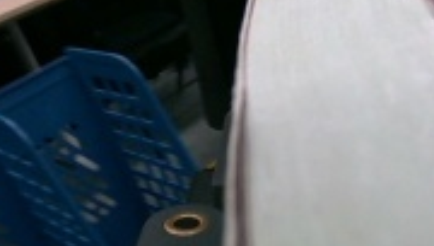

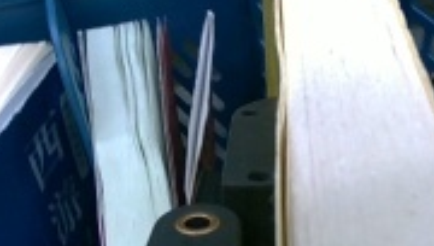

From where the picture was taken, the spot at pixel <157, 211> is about five inches away.
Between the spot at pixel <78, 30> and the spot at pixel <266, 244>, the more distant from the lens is the spot at pixel <78, 30>.
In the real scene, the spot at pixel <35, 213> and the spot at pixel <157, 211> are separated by three inches, point to point.
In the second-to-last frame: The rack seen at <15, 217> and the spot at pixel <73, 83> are four inches apart.
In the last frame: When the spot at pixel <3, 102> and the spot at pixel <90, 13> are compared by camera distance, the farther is the spot at pixel <90, 13>.
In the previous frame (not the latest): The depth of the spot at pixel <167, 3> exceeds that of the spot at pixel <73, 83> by seventy-six inches.
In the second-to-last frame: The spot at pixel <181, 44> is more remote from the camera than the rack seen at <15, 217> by sixty-nine inches.
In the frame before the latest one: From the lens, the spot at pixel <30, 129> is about sixteen inches away.
